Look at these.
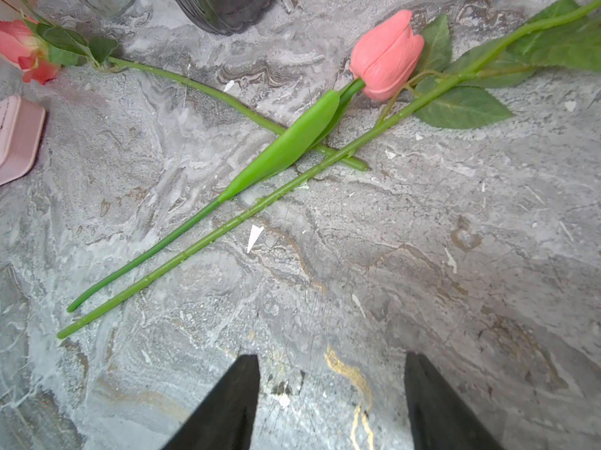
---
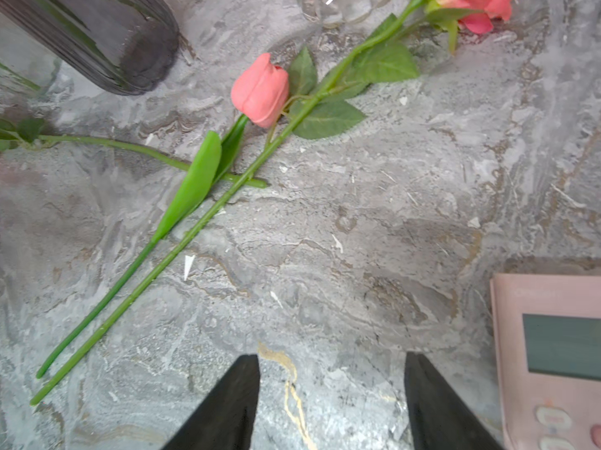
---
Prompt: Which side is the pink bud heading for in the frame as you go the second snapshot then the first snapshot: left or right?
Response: right

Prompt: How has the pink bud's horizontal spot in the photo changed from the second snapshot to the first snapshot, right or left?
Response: right

